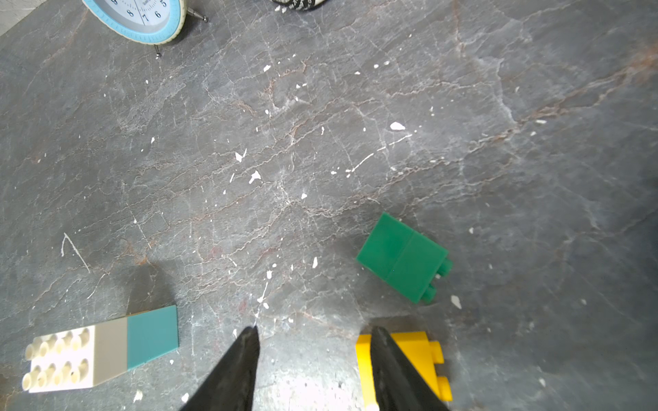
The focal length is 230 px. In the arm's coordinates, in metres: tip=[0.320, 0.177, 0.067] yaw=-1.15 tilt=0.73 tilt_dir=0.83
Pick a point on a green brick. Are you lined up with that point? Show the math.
Green brick: at (403, 256)
Where the gripper would land if lowered straight down: (348, 308)
Offset right in the image ≈ 0.035 m
Offset up in the image ≈ 0.031 m
Image right, in the arm's axes = (cos(yaw), sin(yaw)) = (cos(-1.15), sin(-1.15)) = (0.408, -0.913)
Image up, in the arm's axes = (-sin(yaw), cos(yaw)) = (0.913, 0.408)
Move = offset right × image right + offset up × image up = 0.035 × (0.408, -0.913) + 0.031 × (0.913, 0.408) = (0.043, -0.019) m
Goal = tip + move = (0.320, 0.177) + (0.043, -0.019) = (0.363, 0.158) m
Distance to move = √(0.043² + (-0.019)²) = 0.047 m
Lined up (within 0.02 m)? 0.047 ≥ 0.02, so no
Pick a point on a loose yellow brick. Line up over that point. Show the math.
Loose yellow brick: at (419, 356)
Where the gripper would land if lowered straight down: (348, 308)
Offset right in the image ≈ 0.040 m
Offset up in the image ≈ -0.016 m
Image right, in the arm's axes = (cos(yaw), sin(yaw)) = (cos(-1.15), sin(-1.15)) = (0.408, -0.913)
Image up, in the arm's axes = (-sin(yaw), cos(yaw)) = (0.913, 0.408)
Move = offset right × image right + offset up × image up = 0.040 × (0.408, -0.913) + (-0.016) × (0.913, 0.408) = (0.002, -0.043) m
Goal = tip + move = (0.320, 0.177) + (0.002, -0.043) = (0.322, 0.134) m
Distance to move = √(0.002² + (-0.043)²) = 0.043 m
Lined up already (within 0.02 m)? 0.043 ≥ 0.02, so no
